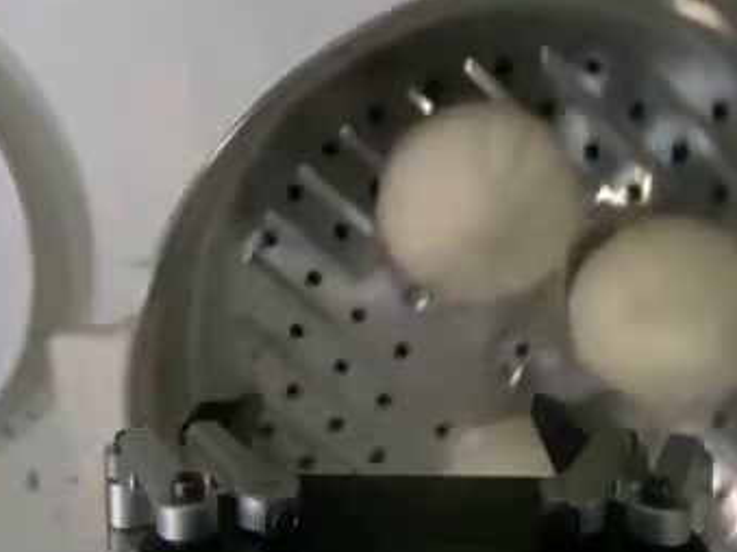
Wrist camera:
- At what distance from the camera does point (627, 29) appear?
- 26.7 cm
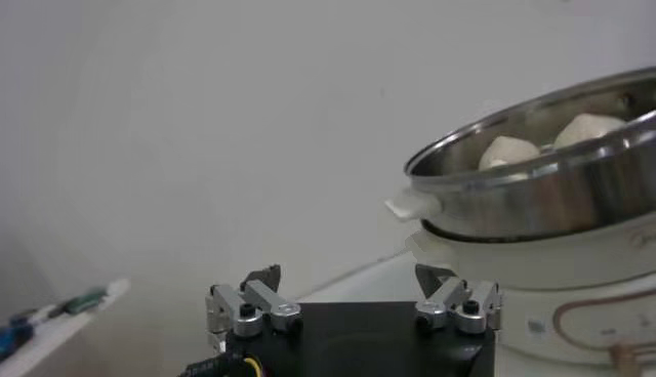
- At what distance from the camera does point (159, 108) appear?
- 65.0 cm
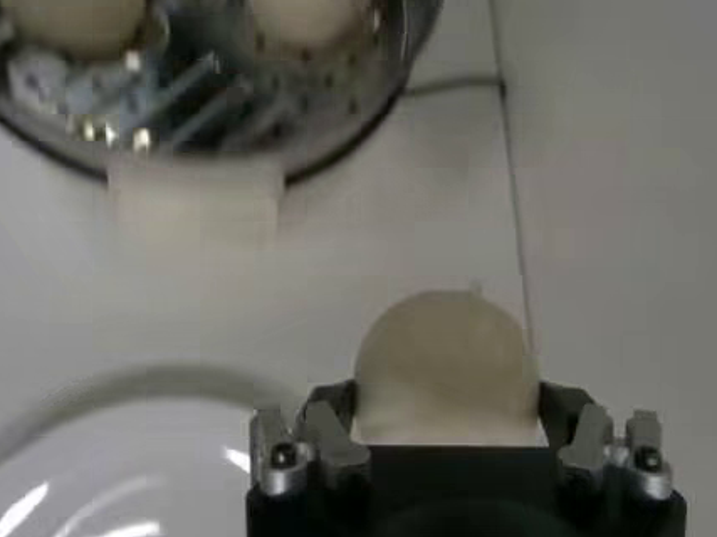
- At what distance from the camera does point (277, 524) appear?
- 13.6 cm
